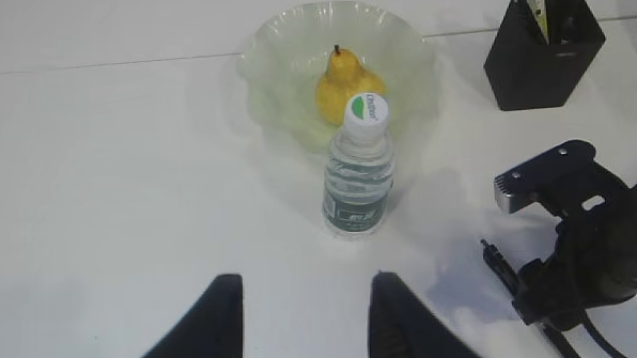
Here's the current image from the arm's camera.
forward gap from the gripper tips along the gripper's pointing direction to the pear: 43 centimeters.
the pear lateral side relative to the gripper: Right.
